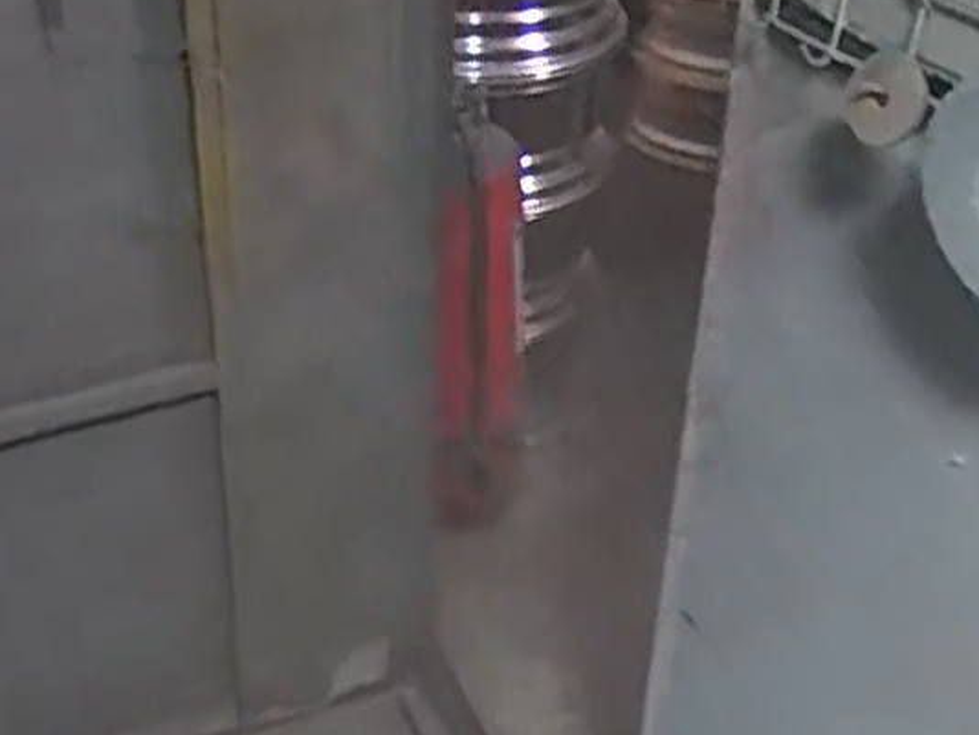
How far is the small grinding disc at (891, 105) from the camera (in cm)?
69.1
